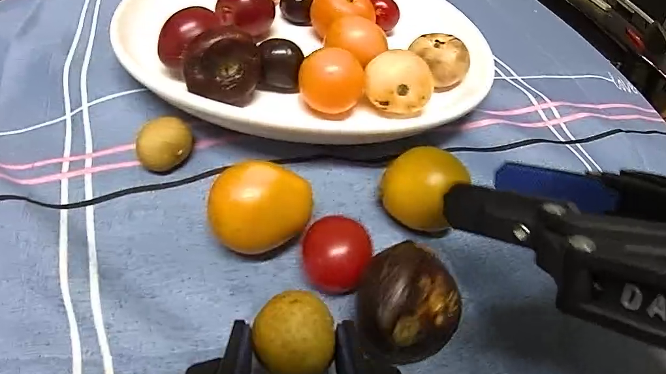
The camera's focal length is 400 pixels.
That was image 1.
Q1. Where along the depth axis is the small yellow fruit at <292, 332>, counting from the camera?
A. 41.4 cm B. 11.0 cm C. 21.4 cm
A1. B

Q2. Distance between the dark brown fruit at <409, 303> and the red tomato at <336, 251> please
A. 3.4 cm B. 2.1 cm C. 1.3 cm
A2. A

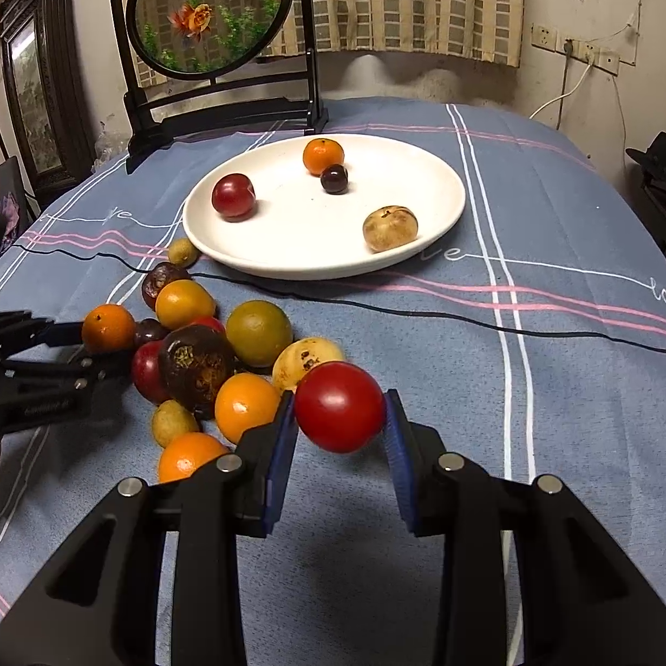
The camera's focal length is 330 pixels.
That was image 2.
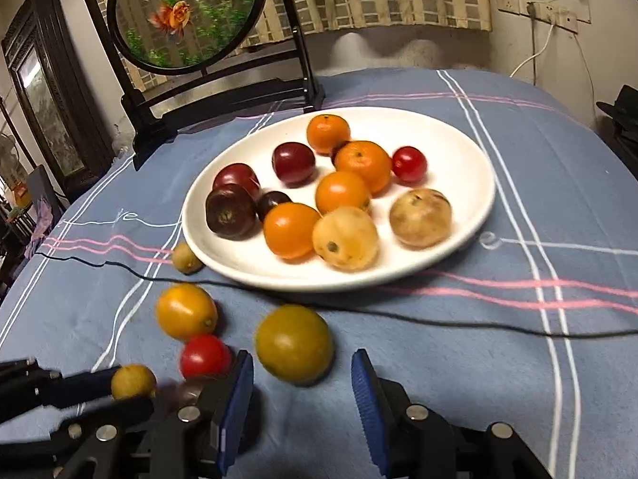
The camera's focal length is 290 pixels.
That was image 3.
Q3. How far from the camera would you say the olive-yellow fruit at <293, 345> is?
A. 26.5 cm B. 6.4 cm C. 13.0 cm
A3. C

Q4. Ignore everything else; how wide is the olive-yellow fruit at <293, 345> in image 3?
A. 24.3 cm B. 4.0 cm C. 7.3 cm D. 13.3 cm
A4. B

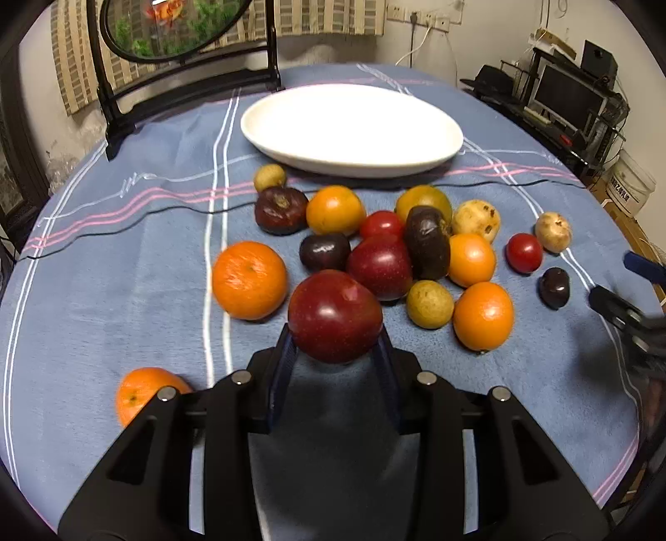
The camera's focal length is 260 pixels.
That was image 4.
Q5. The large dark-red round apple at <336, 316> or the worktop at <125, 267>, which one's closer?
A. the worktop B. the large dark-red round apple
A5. B

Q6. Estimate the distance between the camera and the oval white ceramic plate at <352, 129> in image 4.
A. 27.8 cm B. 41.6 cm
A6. A

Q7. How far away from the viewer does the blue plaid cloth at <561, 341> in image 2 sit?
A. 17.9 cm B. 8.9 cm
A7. A

